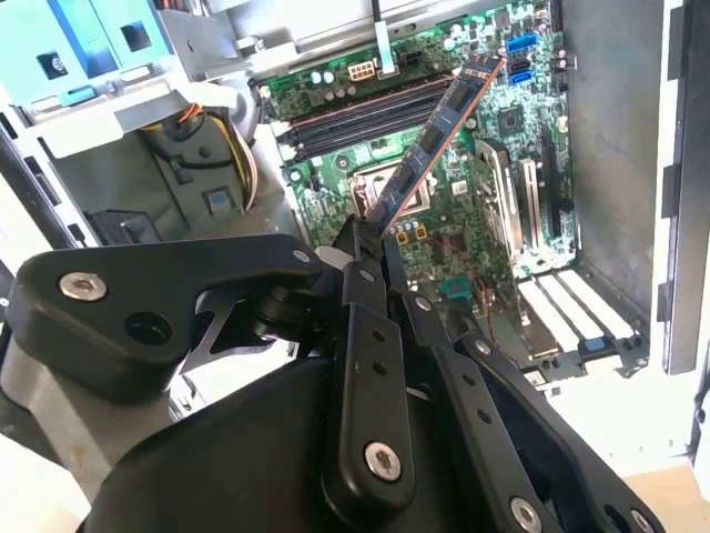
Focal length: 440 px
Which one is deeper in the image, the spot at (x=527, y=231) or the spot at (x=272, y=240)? The spot at (x=527, y=231)
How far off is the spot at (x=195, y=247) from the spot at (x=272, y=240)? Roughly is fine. Approx. 23 mm
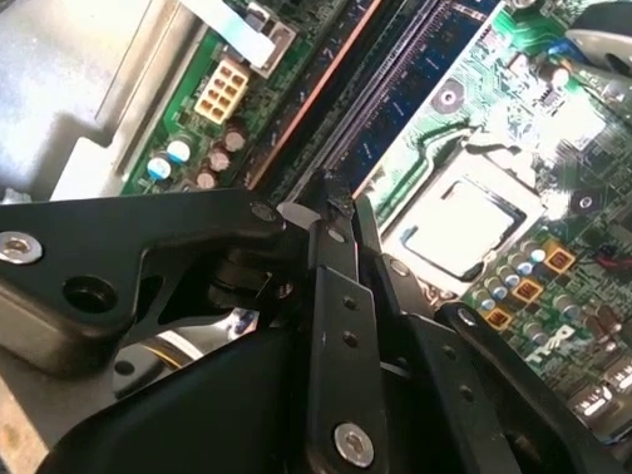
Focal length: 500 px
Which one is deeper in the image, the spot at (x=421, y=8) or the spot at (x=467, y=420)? The spot at (x=421, y=8)
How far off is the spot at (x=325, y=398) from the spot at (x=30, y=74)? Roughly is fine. Approx. 172 mm
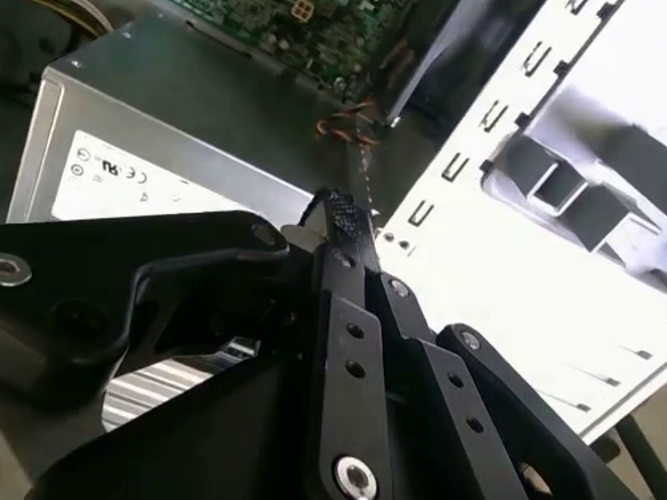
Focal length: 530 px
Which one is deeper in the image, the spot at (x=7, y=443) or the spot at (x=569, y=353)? The spot at (x=569, y=353)
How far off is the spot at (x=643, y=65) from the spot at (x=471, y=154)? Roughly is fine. Approx. 225 mm
